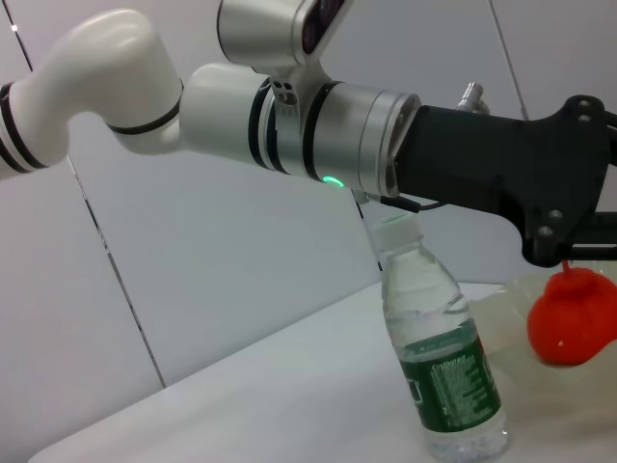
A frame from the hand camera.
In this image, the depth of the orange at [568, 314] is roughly 488 millimetres.
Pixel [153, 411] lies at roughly 764 millimetres from the camera.
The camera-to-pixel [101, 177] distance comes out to 841 millimetres.
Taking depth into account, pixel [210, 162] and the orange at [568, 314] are 584 millimetres apart.
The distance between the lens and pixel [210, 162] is 903 millimetres.
